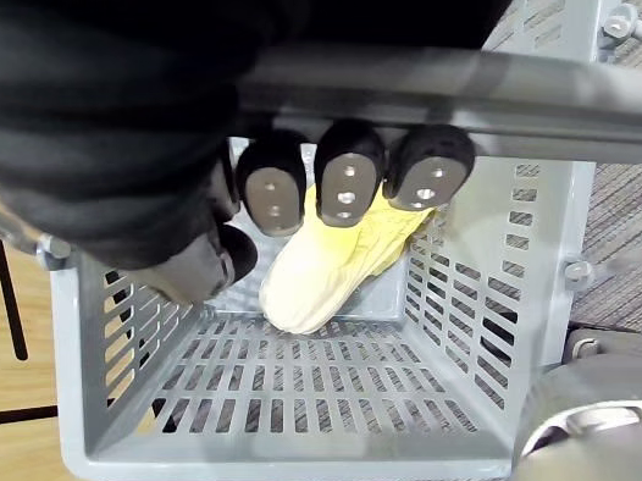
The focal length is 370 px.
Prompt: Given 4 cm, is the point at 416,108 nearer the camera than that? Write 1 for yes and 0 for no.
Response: 0

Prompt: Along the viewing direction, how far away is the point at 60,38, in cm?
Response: 3.7 cm

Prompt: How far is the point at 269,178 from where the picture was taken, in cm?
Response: 8.1 cm

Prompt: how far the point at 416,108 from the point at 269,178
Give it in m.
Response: 0.033 m

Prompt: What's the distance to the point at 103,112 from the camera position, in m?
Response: 0.044 m

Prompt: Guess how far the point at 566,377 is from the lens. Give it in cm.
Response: 16.3 cm

